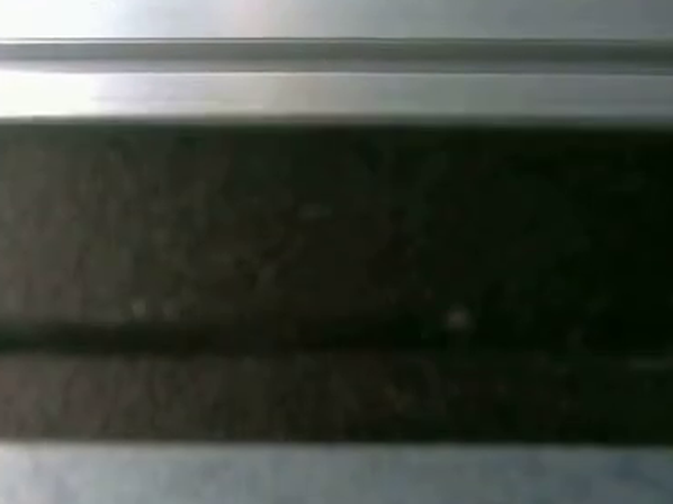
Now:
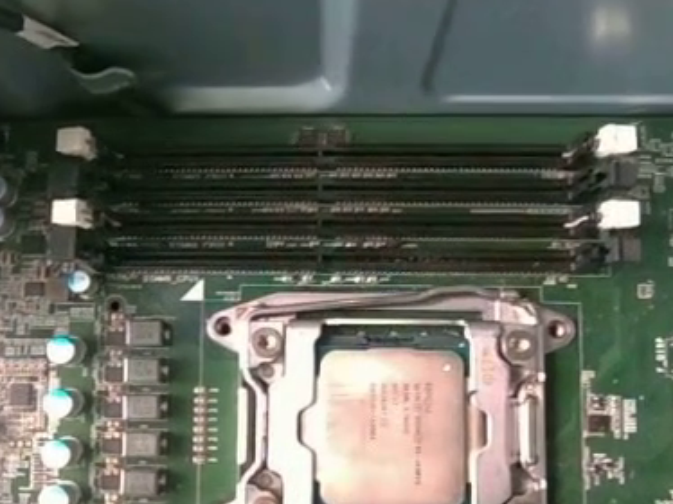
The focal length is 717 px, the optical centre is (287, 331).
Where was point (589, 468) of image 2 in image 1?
out of view
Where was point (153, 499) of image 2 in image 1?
out of view
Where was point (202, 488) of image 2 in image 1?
out of view
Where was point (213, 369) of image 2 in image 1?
out of view
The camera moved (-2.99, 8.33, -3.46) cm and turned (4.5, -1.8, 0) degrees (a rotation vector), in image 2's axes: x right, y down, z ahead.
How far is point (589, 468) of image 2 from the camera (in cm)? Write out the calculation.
In image 1: out of view, so can't triangulate
Depth by eye ≈ 19.6 cm
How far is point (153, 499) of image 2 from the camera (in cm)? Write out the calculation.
In image 1: out of view, so can't triangulate
Depth by eye ≈ 20.0 cm
